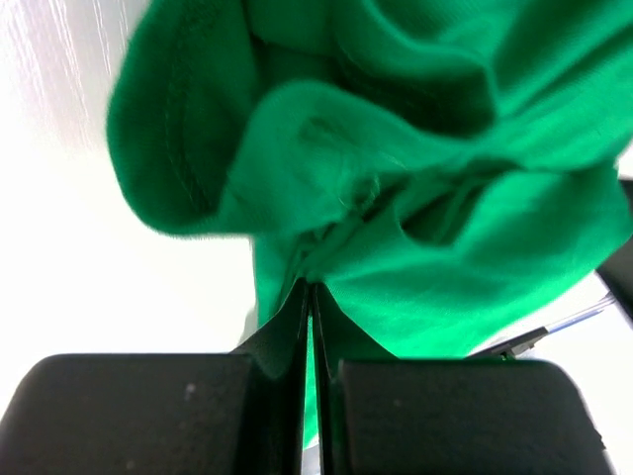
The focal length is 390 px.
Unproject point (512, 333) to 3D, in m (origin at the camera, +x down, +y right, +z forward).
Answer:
(0.124, 0.256, 0.506)

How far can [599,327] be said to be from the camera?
2.297ft

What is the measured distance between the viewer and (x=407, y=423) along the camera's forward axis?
0.102ft

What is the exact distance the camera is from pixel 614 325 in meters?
0.677

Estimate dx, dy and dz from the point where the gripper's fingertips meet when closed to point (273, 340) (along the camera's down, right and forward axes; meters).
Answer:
(0.004, -0.007, -0.062)

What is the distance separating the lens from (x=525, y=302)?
18.4 cm

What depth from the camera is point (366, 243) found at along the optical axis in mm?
140

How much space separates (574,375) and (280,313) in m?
0.878

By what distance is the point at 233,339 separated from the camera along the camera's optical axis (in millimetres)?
201

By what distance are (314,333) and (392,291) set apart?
77 mm

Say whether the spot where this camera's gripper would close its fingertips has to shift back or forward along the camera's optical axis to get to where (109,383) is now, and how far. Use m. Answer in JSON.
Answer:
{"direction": "back", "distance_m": 0.116}

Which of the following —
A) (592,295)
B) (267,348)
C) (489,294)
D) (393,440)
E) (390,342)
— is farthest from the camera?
(592,295)

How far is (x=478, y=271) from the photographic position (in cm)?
17.6

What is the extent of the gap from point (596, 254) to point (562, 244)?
0.044ft

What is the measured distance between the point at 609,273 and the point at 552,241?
3.1 centimetres

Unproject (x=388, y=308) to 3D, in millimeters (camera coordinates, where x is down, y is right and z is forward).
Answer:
(31, 32, 174)

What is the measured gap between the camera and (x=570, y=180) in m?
0.172

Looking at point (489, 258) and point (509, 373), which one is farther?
point (489, 258)

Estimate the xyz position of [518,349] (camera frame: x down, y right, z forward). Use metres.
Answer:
(0.157, 0.286, 0.548)

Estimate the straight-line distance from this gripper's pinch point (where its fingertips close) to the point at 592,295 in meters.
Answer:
0.540

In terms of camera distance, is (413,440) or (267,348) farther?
(267,348)

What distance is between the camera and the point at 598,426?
2.456 feet

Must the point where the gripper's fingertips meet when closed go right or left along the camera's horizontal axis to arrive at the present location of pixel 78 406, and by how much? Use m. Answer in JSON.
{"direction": "left", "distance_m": 0.016}

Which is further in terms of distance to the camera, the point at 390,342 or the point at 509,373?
the point at 390,342

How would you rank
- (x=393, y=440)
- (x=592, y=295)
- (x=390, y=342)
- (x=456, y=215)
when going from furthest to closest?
(x=592, y=295) > (x=390, y=342) > (x=456, y=215) > (x=393, y=440)

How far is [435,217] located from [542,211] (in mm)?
56
